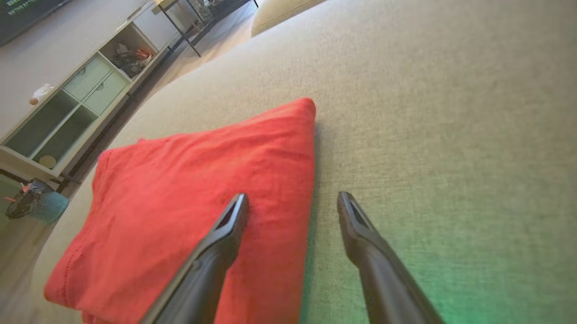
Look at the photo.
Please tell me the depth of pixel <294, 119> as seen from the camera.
13.2cm
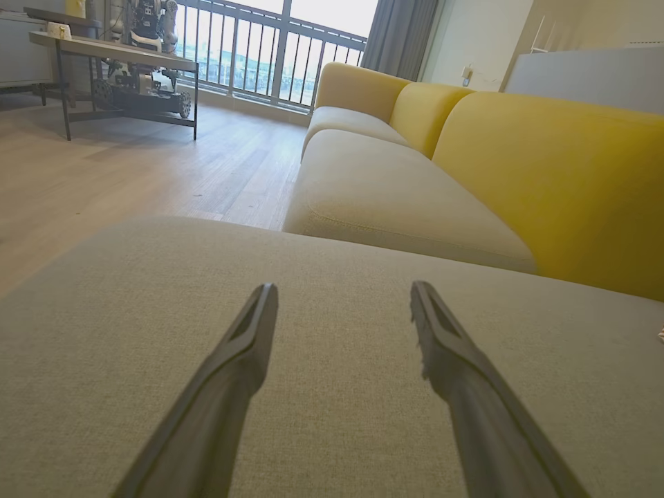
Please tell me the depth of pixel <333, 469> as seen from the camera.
19.9cm
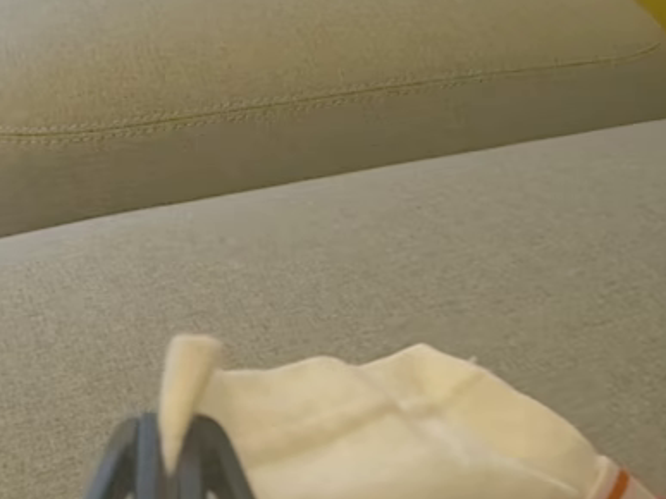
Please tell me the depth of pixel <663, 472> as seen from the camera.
25.9cm
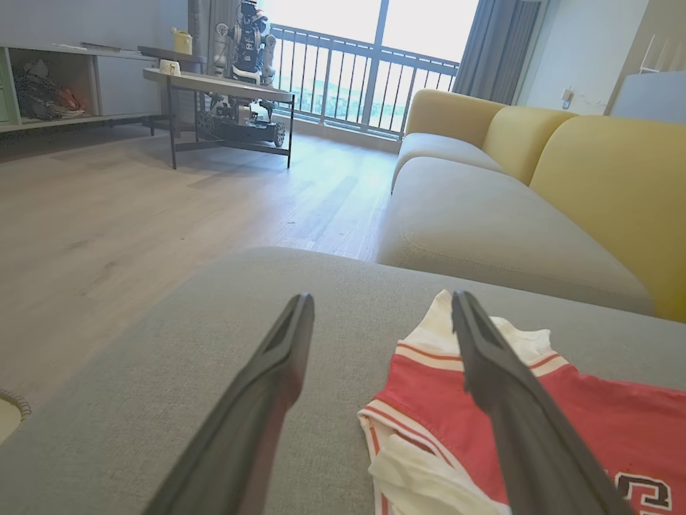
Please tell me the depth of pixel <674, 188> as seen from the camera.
70.3cm
